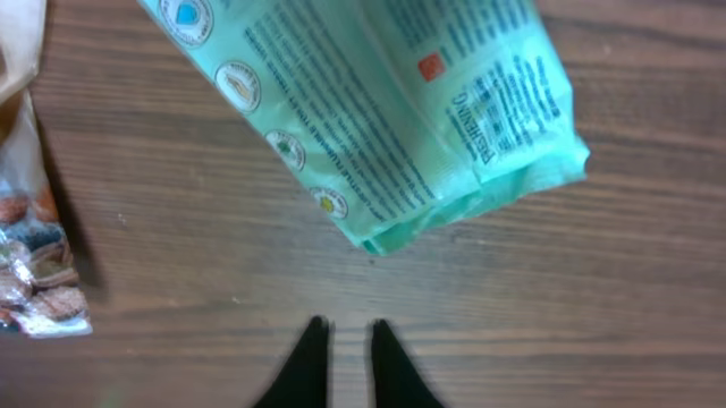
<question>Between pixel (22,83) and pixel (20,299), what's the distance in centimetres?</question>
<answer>~8.1 cm</answer>
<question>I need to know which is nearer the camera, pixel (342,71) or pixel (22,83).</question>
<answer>It looks like pixel (342,71) is nearer.</answer>
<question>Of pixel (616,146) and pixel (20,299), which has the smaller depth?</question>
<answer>Pixel (616,146).</answer>
